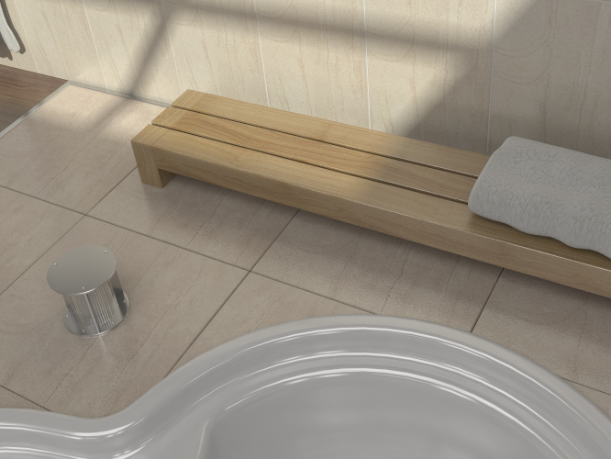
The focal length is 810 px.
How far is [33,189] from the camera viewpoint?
215 centimetres

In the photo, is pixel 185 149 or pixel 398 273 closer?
pixel 398 273

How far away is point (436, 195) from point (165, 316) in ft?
2.10

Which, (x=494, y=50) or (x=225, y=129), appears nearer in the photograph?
(x=494, y=50)

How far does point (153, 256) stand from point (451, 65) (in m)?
0.82

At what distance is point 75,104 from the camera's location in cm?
247

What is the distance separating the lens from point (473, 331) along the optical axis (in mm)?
1666

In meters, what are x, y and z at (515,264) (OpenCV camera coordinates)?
(0.42, 0.07, 1.67)

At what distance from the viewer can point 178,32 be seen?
220 centimetres

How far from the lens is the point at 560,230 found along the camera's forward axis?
1588 mm

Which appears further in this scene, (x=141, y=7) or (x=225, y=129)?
(x=141, y=7)

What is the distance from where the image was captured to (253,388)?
166 cm

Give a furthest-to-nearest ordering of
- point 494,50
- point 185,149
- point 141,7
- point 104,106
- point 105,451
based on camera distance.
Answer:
point 104,106 → point 141,7 → point 185,149 → point 494,50 → point 105,451

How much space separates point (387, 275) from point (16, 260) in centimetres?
89

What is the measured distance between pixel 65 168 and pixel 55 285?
0.62 meters

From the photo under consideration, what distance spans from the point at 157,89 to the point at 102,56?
21 cm

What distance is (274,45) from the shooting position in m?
2.07

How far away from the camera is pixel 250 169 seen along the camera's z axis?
1901 millimetres

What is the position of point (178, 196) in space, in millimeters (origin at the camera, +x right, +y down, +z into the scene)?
(-327, -84, 2073)

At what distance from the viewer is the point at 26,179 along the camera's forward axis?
7.19ft

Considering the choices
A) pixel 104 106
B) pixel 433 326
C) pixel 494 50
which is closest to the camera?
pixel 433 326

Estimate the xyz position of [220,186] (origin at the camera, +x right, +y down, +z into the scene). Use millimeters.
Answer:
(-219, -110, 2090)

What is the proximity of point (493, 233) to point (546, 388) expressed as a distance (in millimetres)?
317
